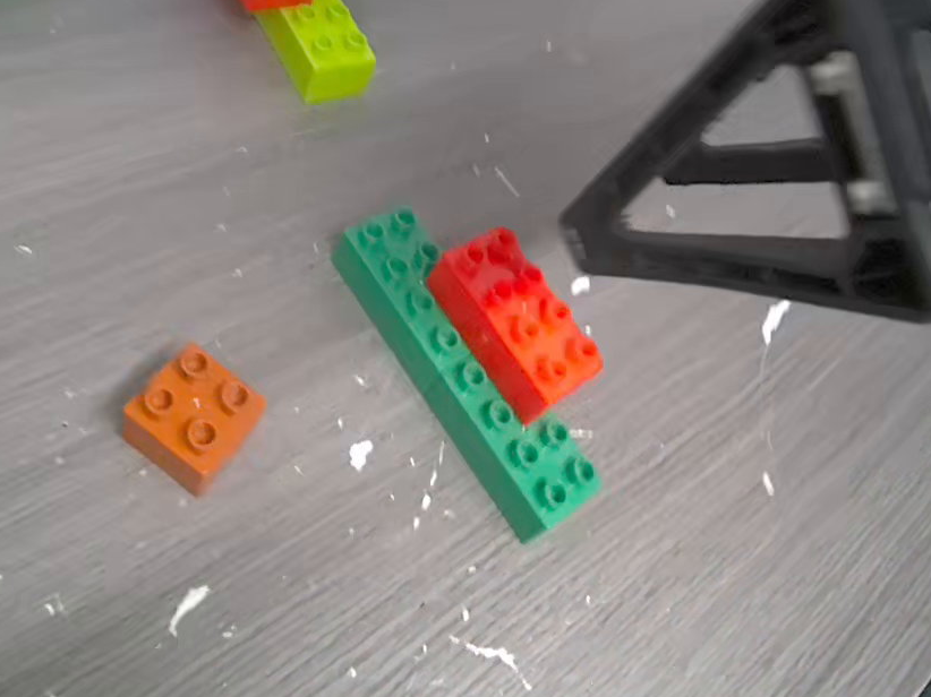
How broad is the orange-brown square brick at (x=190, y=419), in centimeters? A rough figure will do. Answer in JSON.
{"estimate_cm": 3}
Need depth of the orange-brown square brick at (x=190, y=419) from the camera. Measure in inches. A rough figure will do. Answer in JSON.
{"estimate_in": 9}
